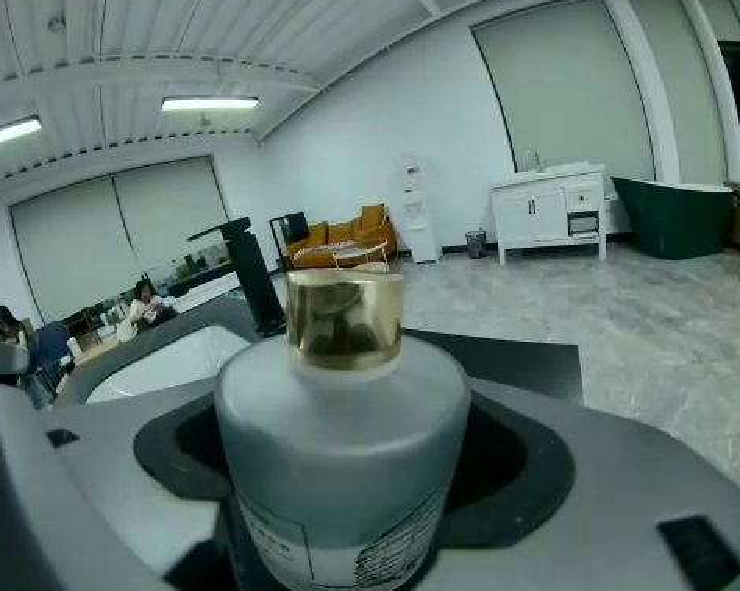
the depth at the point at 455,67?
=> Its depth is about 1869 mm.
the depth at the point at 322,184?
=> Its depth is about 3623 mm.
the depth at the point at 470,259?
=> Its depth is about 2589 mm.
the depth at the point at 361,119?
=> Its depth is about 2730 mm.
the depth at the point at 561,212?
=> Its depth is about 1707 mm.
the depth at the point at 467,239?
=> Its depth is about 2600 mm.
